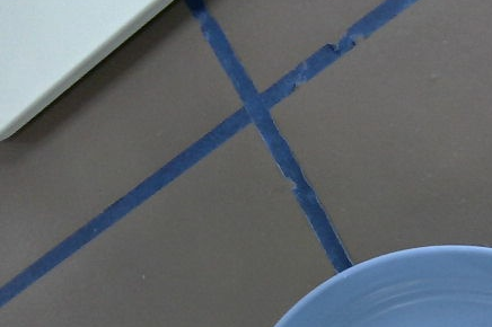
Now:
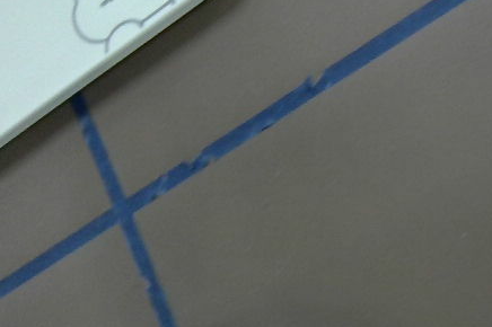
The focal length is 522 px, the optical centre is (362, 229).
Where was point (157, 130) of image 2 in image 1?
[291, 14]
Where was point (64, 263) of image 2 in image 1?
[190, 174]
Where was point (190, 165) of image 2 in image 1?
[335, 46]
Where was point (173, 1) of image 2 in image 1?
out of view
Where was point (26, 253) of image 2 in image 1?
[143, 169]
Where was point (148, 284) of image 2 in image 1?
[294, 185]
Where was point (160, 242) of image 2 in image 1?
[306, 137]
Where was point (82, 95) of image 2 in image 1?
out of view
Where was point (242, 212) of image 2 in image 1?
[403, 90]
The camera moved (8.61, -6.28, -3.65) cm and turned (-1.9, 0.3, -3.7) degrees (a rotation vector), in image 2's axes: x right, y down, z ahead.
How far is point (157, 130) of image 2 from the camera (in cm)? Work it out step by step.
Match in image 1: (291, 14)
Lens distortion: small
Without the rotation = (291, 14) rotated by (1.9, -0.3, 3.7) degrees = (302, -11)
Parallax in x = 302 - 157 = 145 px
Pixels from centre = 302 - 362 = -60 px
Depth = (focal length * move right - pixels from centre * move ahead) / parallax = (522 * 8.61 - (-60) * (-3.65)) / 145 = (4494.42 - 219) / 145 = 4275.42 / 145 = 29.5 cm
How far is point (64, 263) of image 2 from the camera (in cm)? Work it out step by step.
Match in image 1: (190, 174)
Lens distortion: small
Without the rotation = (190, 174) rotated by (1.9, -0.3, 3.7) degrees = (191, 145)
Parallax in x = 191 - 64 = 127 px
Pixels from centre = 191 - 362 = -171 px
Depth = (focal length * move right - pixels from centre * move ahead) / parallax = (522 * 8.61 - (-171) * (-3.65)) / 127 = (4494.42 - 624.15) / 127 = 3870.27 / 127 = 30.5 cm
